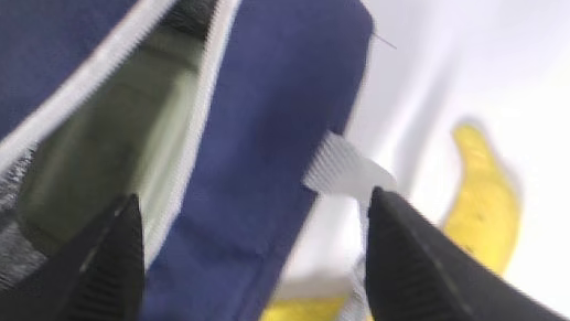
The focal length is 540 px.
Give the horizontal offset in the image from the fingertips to the banana seen at (482, 224). Answer: right by 0.111 metres
Is the banana seen at (482, 224) still farther away than 0.3 metres along the line the tool tip is pointing? Write 1 for yes and 0 for no. Answer: 0
